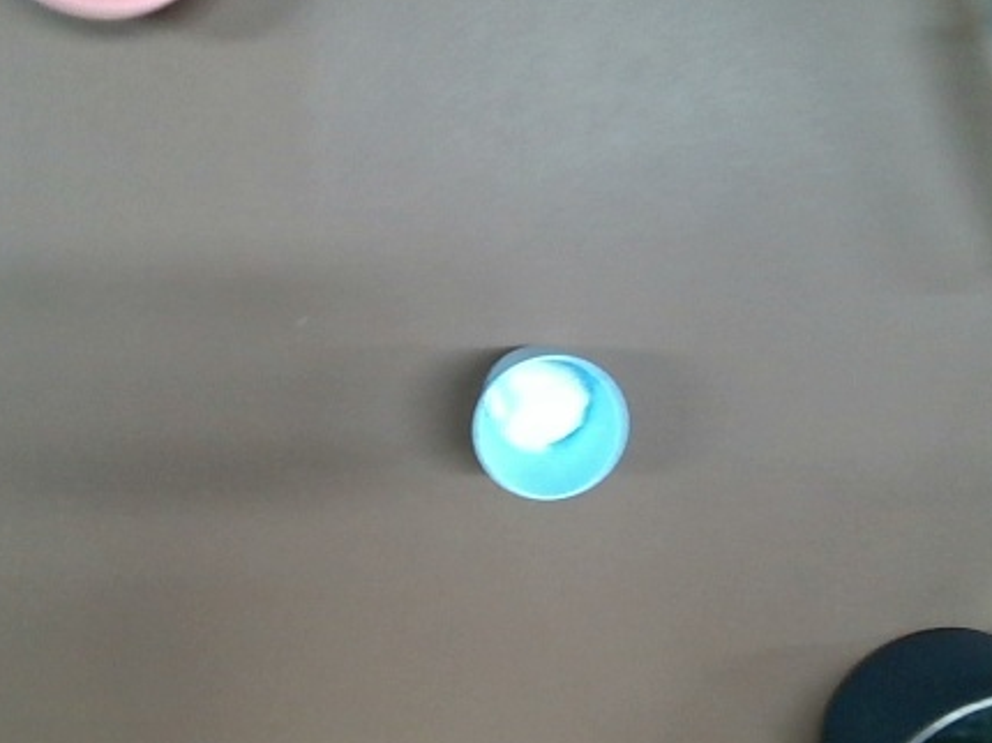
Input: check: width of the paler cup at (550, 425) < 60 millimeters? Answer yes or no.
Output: No
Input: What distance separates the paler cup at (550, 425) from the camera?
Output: ~522 millimeters
